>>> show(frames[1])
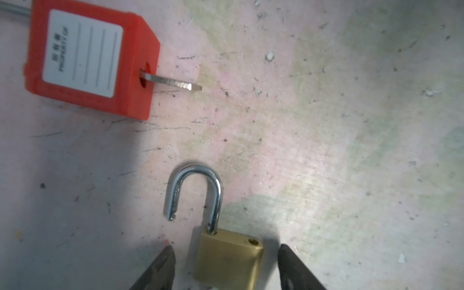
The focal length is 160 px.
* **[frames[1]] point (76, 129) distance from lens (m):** 0.090
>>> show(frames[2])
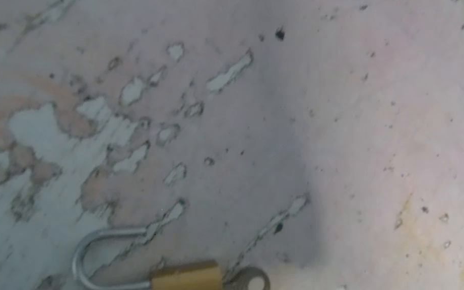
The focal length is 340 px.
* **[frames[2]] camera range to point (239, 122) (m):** 0.103
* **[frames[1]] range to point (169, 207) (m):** 0.093
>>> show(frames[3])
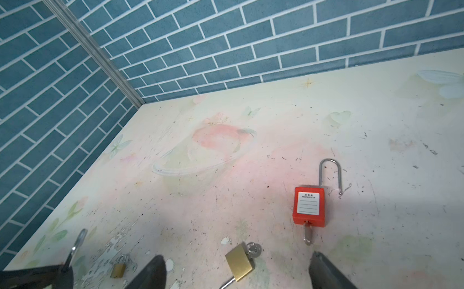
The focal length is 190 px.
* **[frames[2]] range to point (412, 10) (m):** 0.121
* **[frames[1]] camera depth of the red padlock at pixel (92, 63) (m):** 0.068
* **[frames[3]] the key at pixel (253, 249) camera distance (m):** 0.249
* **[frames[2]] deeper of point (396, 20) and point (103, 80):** point (396, 20)
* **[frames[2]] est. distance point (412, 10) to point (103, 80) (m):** 0.105
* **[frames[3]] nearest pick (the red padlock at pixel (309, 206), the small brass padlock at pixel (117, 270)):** red padlock
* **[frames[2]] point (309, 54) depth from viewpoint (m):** 0.109
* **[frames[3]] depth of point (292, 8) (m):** 0.417
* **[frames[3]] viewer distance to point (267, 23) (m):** 0.455
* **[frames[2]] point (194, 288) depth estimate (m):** 0.094
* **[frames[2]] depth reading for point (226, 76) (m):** 0.101
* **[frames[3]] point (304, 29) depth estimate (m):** 0.435
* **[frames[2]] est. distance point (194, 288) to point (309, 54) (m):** 0.074
